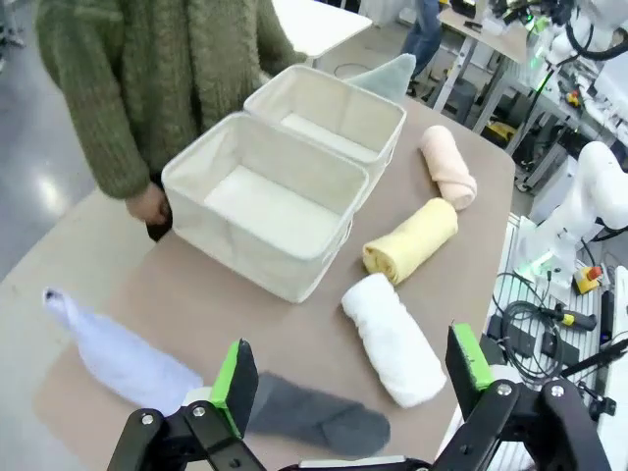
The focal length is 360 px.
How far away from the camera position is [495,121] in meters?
2.335

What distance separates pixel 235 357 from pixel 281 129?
54.9cm

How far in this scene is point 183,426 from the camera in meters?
0.093

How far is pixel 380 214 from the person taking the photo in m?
0.721

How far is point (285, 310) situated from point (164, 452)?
490 mm

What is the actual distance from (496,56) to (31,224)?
4827 mm

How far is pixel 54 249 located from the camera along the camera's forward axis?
1443 mm

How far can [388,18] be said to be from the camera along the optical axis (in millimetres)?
3980

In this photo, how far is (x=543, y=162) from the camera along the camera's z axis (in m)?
2.111

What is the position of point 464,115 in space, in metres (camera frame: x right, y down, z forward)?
(1.196, -0.969, 2.490)

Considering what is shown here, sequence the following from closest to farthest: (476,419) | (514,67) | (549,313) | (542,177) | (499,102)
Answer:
(476,419)
(549,313)
(514,67)
(542,177)
(499,102)

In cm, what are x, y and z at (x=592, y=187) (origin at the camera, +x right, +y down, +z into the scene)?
(67.6, -12.4, 66.1)

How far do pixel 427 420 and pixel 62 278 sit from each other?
5.282 ft

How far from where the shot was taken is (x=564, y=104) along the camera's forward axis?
1833mm

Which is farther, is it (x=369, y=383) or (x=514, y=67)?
(x=514, y=67)

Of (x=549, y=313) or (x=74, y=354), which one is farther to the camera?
(x=549, y=313)

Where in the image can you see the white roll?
[392, 339]

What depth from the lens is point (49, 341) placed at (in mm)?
1190
